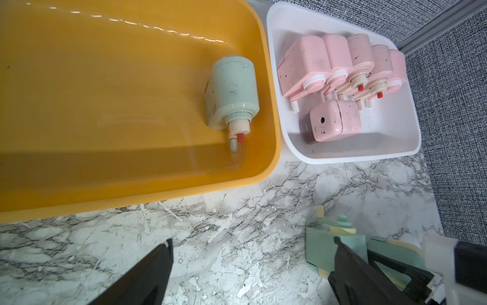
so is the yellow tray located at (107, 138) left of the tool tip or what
yes
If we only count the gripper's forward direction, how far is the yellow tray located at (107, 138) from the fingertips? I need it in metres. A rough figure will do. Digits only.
0.13
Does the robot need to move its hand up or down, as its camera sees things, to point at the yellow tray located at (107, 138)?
up
